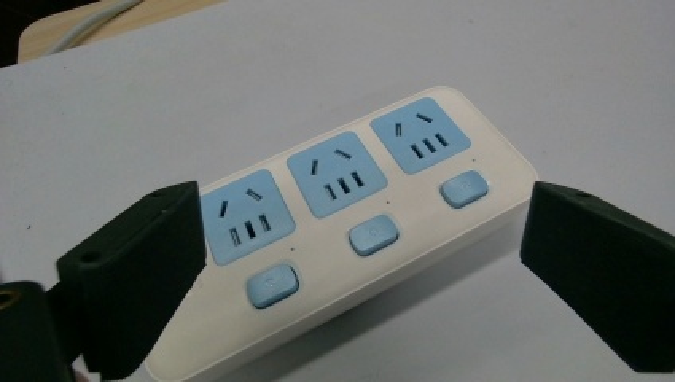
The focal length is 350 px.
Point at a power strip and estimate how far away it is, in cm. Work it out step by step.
Location: (333, 218)
Opposite edges: (280, 154), (358, 303)
Apparent span = sqrt((358 - 280)**2 + (303 - 154)**2) = 168 px
Physical span ~ 7.1 cm
Depth = focal length * physical span / apparent span = 350 * 7.1 / 168 = 14.8 cm
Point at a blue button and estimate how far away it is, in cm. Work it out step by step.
Location: (373, 234)
Opposite edges: (351, 246), (394, 224)
Apparent span = sqrt((394 - 351)**2 + (246 - 224)**2) = 48 px
Physical span ~ 1.8 cm
Depth = focal length * physical span / apparent span = 350 * 1.8 / 48 = 13.1 cm
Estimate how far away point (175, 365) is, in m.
0.12
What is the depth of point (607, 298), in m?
0.07
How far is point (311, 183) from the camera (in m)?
0.14
